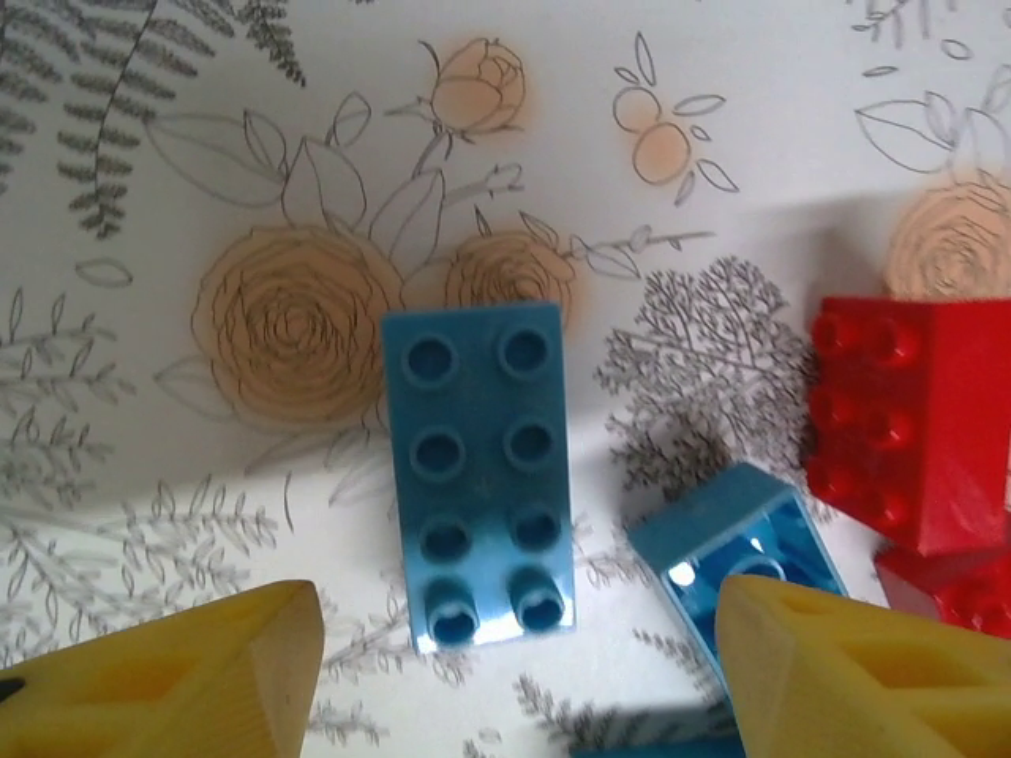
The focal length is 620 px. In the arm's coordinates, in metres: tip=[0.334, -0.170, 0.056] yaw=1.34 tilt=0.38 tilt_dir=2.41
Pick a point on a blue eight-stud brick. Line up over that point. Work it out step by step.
Blue eight-stud brick: at (481, 474)
Spot straight below the gripper: (502, 555)
Offset right in the image ≈ -0.004 m
Offset up in the image ≈ 0.016 m
Image right, in the arm's axes = (cos(yaw), sin(yaw)) = (cos(1.34), sin(1.34)) = (0.229, 0.973)
Image up, in the arm's axes = (-sin(yaw), cos(yaw)) = (-0.973, 0.229)
Move = offset right × image right + offset up × image up = -0.004 × (0.229, 0.973) + 0.016 × (-0.973, 0.229) = (-0.016, 0.000) m
Target = tip + move = (0.334, -0.170) + (-0.016, 0.000) = (0.318, -0.170) m
Length of the move = √((-0.016)² + 0.000²) = 0.016 m
Lined up before the move (within 0.02 m)? 0.016 < 0.02, so yes
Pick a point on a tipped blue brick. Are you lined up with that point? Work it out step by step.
Tipped blue brick: at (736, 547)
Spot straight below the gripper: (502, 555)
Offset right in the image ≈ 0.047 m
Offset up in the image ≈ -0.003 m
Image right, in the arm's axes = (cos(yaw), sin(yaw)) = (cos(1.34), sin(1.34)) = (0.229, 0.973)
Image up, in the arm's axes = (-sin(yaw), cos(yaw)) = (-0.973, 0.229)
Move = offset right × image right + offset up × image up = 0.047 × (0.229, 0.973) + (-0.003) × (-0.973, 0.229) = (0.014, 0.045) m
Target = tip + move = (0.334, -0.170) + (0.014, 0.045) = (0.348, -0.125) m
Length of the move = √(0.014² + 0.045²) = 0.047 m
Lined up (within 0.02 m)? 0.047 ≥ 0.02, so no
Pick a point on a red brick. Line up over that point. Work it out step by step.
Red brick: at (912, 414)
Spot straight below the gripper: (502, 555)
Offset right in the image ≈ 0.077 m
Offset up in the image ≈ 0.024 m
Image right, in the arm's axes = (cos(yaw), sin(yaw)) = (cos(1.34), sin(1.34)) = (0.229, 0.973)
Image up, in the arm's axes = (-sin(yaw), cos(yaw)) = (-0.973, 0.229)
Move = offset right × image right + offset up × image up = 0.077 × (0.229, 0.973) + 0.024 × (-0.973, 0.229) = (-0.006, 0.080) m
Target = tip + move = (0.334, -0.170) + (-0.006, 0.080) = (0.328, -0.090) m
Length of the move = √((-0.006)² + 0.080²) = 0.080 m
Lined up before the move (within 0.02 m)? 0.080 ≥ 0.02, so no
